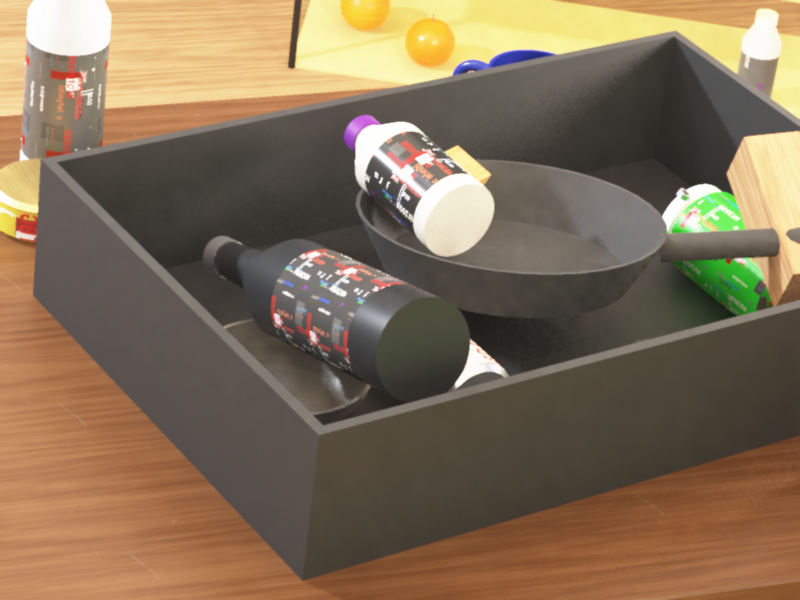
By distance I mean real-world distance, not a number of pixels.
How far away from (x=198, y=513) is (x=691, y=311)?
499mm

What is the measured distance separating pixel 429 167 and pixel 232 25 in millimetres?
2054

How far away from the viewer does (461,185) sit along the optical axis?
7.791ft

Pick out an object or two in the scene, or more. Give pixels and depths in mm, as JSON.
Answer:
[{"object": "pan", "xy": [552, 245], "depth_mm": 2500}, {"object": "bottle", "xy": [420, 185], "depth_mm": 2386}]

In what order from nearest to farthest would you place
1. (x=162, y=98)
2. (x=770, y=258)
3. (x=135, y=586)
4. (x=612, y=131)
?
(x=135, y=586)
(x=770, y=258)
(x=612, y=131)
(x=162, y=98)

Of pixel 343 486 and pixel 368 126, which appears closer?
pixel 343 486

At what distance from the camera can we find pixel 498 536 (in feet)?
7.339

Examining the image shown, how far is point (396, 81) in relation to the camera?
431.9cm

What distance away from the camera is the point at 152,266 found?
226.6 cm

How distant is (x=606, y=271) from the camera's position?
235.2 cm

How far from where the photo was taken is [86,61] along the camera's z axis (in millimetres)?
2539

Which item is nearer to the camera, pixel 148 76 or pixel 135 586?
pixel 135 586

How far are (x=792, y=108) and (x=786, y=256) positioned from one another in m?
1.985

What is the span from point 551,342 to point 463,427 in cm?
29.5

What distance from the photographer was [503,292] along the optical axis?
234.7cm

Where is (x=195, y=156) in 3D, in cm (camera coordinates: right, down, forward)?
(-15.7, -11.0, 245.1)

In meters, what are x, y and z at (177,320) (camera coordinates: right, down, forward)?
(-0.157, 0.014, 2.245)

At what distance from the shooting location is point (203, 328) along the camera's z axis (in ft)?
7.264
